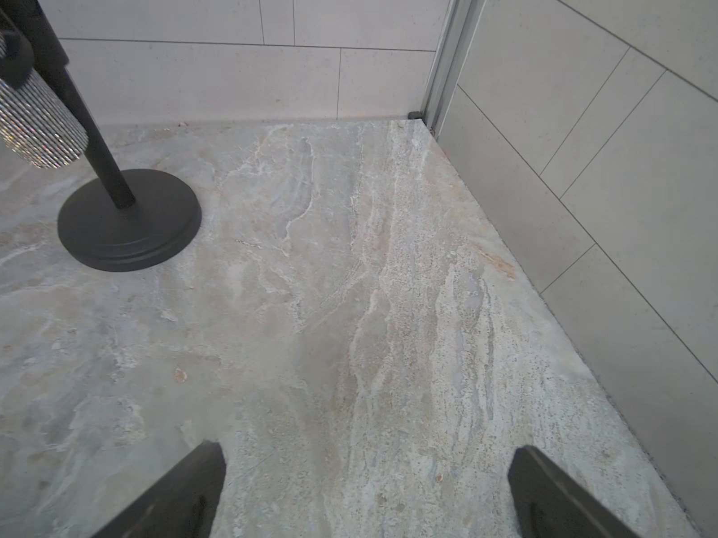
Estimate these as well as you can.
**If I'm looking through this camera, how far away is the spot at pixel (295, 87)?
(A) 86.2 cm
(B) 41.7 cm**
B

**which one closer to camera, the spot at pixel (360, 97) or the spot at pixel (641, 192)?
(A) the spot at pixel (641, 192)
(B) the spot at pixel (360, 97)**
A

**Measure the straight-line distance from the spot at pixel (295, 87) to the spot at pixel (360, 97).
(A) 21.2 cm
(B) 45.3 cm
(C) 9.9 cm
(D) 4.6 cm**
C

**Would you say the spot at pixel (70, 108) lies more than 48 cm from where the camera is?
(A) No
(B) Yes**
A

